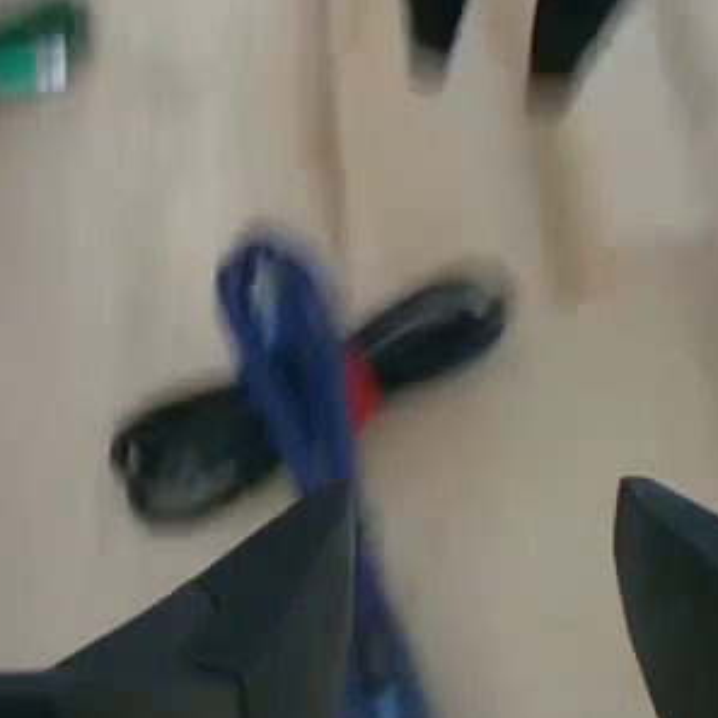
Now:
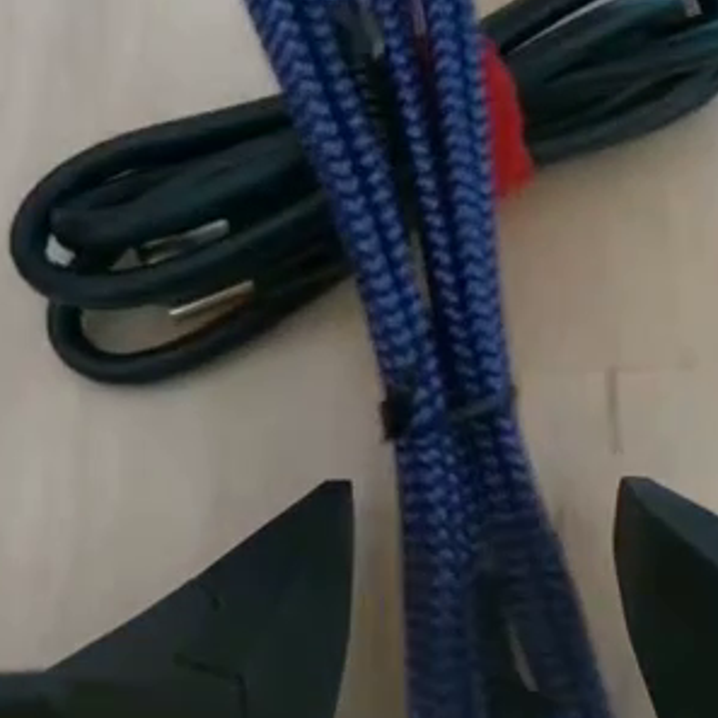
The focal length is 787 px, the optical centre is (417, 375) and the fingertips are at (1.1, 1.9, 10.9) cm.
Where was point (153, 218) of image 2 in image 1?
[181, 441]
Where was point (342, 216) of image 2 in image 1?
[278, 439]
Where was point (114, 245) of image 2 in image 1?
[162, 455]
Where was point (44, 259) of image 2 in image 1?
[125, 466]
